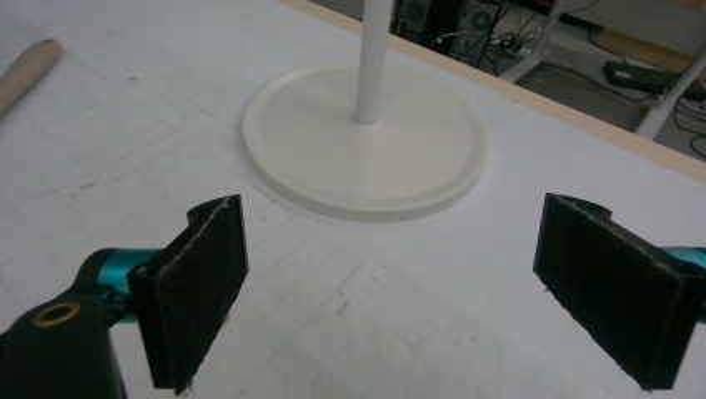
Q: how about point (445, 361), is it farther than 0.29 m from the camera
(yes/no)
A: no
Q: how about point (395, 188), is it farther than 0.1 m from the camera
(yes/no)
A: yes
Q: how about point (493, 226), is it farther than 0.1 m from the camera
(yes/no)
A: yes
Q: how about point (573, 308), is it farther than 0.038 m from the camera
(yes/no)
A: yes
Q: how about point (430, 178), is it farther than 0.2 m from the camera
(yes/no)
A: yes
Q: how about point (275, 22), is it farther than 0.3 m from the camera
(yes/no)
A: yes
